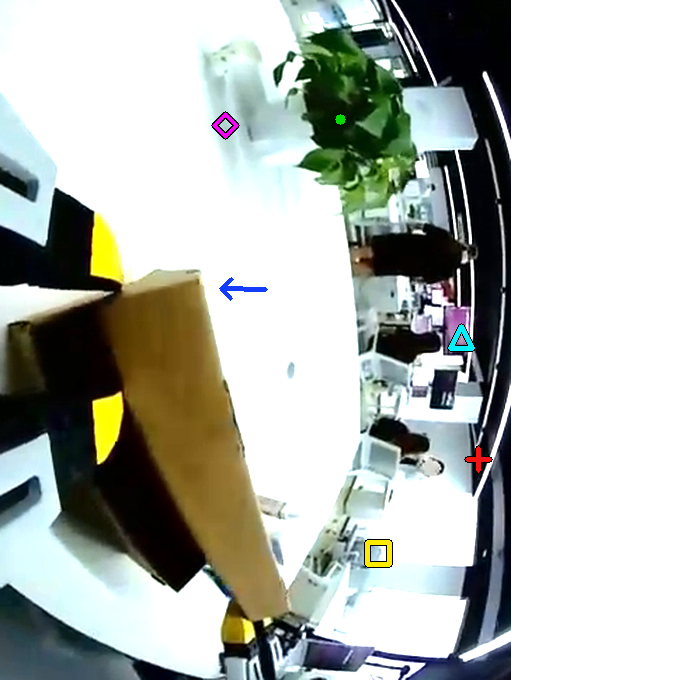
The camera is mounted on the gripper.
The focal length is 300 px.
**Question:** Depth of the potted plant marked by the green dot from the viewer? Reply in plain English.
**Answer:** Looks like 347 millimeters.

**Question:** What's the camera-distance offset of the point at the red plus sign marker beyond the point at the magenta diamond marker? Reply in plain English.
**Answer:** My estimate is 4301 millimeters.

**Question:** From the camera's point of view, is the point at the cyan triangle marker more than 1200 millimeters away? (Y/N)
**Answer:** Y.

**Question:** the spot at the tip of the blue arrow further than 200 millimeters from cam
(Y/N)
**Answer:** Y.

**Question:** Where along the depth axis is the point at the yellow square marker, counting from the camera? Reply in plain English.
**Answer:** 3442 millimeters.

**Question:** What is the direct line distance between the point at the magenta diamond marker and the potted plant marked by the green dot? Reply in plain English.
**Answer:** Best guess: 192 millimeters.

